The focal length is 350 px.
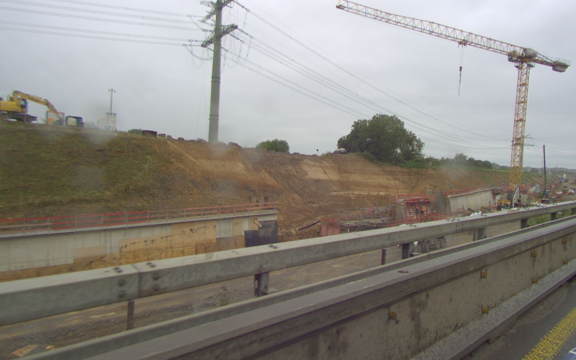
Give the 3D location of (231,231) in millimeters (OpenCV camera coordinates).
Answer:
(-6656, 5760, 41516)

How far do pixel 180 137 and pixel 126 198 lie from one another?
26740 mm

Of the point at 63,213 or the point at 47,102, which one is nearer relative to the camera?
the point at 63,213

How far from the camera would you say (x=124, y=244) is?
34466 millimetres

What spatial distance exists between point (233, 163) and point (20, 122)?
3193 cm

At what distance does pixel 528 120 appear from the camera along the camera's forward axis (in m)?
74.7

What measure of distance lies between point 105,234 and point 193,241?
8602 mm

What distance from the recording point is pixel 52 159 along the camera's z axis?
3993 cm

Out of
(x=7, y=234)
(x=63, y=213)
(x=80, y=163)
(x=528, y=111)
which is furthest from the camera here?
(x=528, y=111)

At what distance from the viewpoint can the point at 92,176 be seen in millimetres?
39956

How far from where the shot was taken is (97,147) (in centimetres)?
4444

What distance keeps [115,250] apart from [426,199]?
181ft

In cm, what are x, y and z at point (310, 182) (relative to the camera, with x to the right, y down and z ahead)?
(504, 54, 7914)

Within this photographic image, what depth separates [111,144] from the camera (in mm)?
46041

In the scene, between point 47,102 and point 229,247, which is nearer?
point 229,247

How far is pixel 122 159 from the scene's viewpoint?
4430 cm

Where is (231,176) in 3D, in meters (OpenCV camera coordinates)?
(-10.16, -0.60, 63.42)

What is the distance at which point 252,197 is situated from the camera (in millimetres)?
49973

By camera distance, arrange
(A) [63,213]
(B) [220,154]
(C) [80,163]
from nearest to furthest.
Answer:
1. (A) [63,213]
2. (C) [80,163]
3. (B) [220,154]

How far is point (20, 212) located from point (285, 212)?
123 feet

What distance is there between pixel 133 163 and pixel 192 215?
10696 millimetres

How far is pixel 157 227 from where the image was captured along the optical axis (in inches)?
1440

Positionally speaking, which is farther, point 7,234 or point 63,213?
point 63,213
